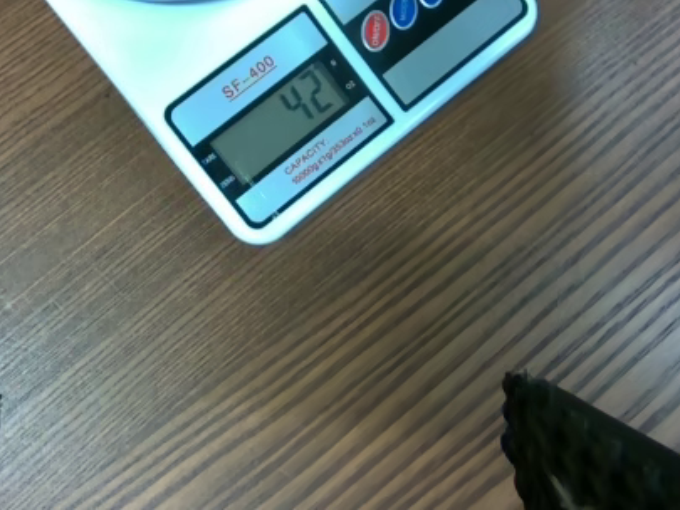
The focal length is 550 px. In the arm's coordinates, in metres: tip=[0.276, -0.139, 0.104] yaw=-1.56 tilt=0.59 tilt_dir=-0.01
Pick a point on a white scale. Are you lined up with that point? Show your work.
White scale: pixel (279, 124)
Going straight down, the gripper lands at: (255, 336)
Error right in the image: about 0.007 m
Error up in the image: about 0.079 m
Image right, in the arm's axes = (cos(yaw), sin(yaw)) = (cos(-1.56), sin(-1.56)) = (0.011, -1.000)
Image up, in the arm's axes = (-sin(yaw), cos(yaw)) = (1.000, 0.011)
Move = error right * image right + error up * image up = 0.007 * (0.011, -1.000) + 0.079 * (1.000, 0.011) = (0.079, -0.006) m
Goal = tip + move = (0.276, -0.139) + (0.079, -0.006) = (0.355, -0.145) m
Length of the move = sqrt(0.079^2 + (-0.006)^2) = 0.079 m
Lined up (within 0.02 m)? 0.079 >= 0.02, so no
